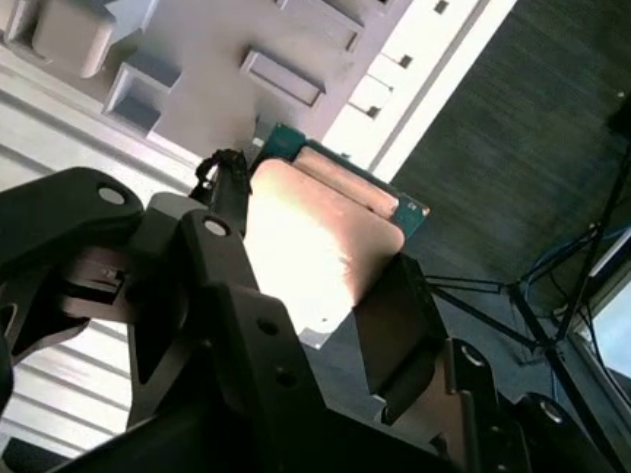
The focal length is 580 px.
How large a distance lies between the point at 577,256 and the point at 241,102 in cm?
114.4

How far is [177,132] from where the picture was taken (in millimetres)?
412

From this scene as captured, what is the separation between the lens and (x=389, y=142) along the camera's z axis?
0.428m

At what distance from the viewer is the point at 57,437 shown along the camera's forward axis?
1.828 feet

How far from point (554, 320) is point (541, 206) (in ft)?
0.981

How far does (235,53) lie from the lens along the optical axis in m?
0.388

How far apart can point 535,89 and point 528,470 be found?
4.198 ft

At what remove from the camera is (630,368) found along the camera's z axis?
1.448 meters

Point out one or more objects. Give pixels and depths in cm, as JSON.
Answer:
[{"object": "cpu", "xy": [313, 237], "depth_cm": 15.2}]

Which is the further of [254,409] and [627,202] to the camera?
[627,202]

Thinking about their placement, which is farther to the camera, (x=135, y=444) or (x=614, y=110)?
(x=614, y=110)

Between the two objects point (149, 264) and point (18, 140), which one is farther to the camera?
point (18, 140)

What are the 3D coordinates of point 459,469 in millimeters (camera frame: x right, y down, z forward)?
(22, 36, 88)

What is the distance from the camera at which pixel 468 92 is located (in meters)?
1.246

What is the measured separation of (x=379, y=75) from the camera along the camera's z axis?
40.5 cm

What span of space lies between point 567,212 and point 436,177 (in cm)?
32.8

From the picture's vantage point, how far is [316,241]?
0.501 feet

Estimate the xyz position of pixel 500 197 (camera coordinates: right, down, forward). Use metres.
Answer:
(0.423, -0.087, 1.369)
